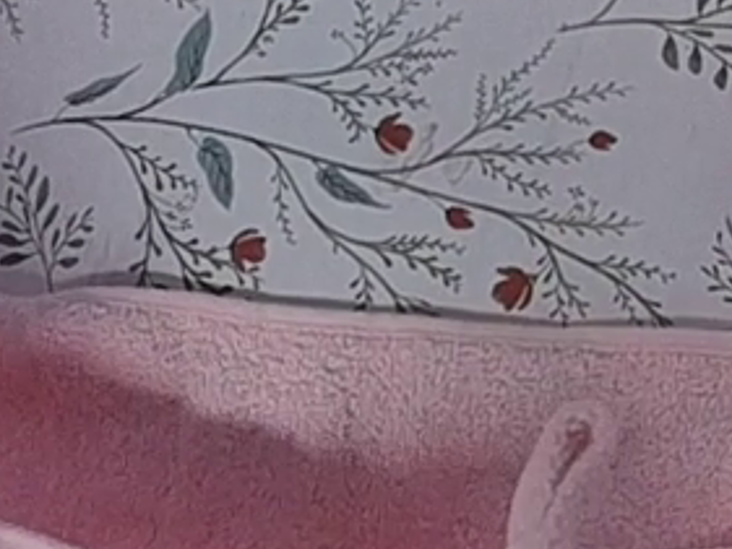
estimated 3D distance, the point at column 123, row 238 to the point at column 459, row 152:
107 millimetres
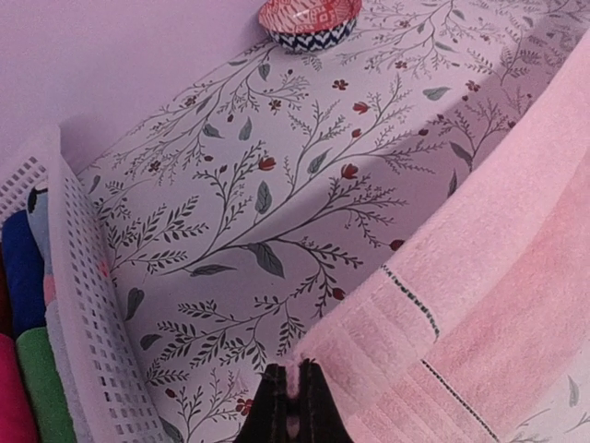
estimated 3D distance, the point at column 19, row 195 to the point at column 500, row 21:
631 millimetres
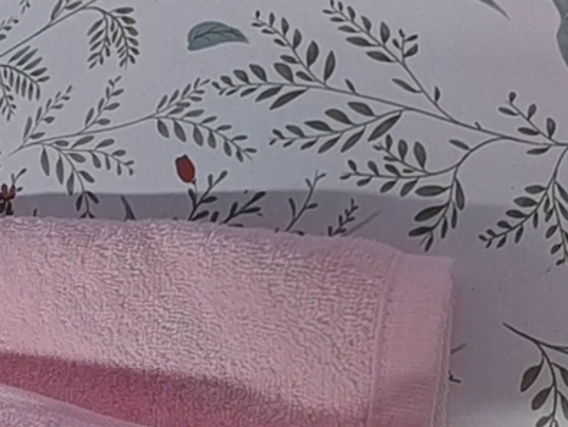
estimated 3D distance, the point at column 441, row 253 to the point at column 453, row 306:
16 millimetres
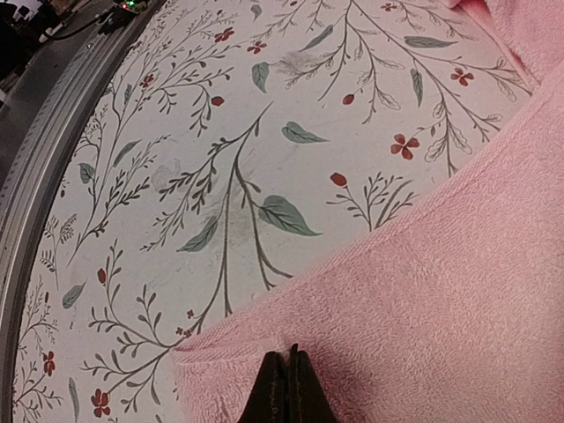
estimated 3D distance, the point at column 192, row 13 to the point at column 85, row 403:
349 millimetres
